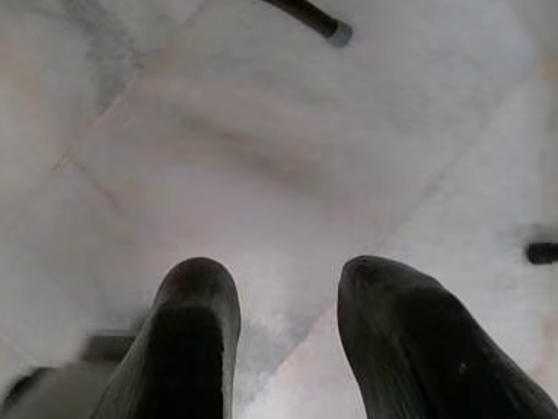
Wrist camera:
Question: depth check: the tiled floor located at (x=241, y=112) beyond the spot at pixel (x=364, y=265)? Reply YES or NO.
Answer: YES.

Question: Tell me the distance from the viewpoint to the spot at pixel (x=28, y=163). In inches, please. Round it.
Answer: 25

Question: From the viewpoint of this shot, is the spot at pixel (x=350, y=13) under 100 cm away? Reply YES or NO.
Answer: YES.

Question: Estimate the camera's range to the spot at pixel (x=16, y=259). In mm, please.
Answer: 616

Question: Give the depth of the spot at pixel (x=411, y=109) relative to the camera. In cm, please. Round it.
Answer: 69

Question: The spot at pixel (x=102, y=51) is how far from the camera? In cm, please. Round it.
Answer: 65

